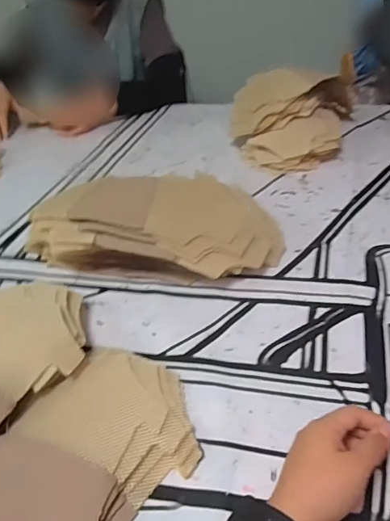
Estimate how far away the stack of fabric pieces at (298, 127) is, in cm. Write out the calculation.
Opposite edges: (230, 115), (350, 115)
Physical span ≈ 23.7 cm
Apparent span = 350 − 230 = 120 px
Focal length ≈ 460 px
Distance from the camera = focal length × physical span / apparent span = 460 × 23.7 / 120 = 90.8 cm
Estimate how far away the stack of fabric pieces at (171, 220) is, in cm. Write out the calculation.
Opposite edges: (30, 220), (284, 241)
Physical span ≈ 35.0 cm
Apparent span = √((284 − 30)² + (241 − 220)²) = 255 px
Distance from the camera = focal length × physical span / apparent span = 460 × 35.0 / 255 = 63.1 cm
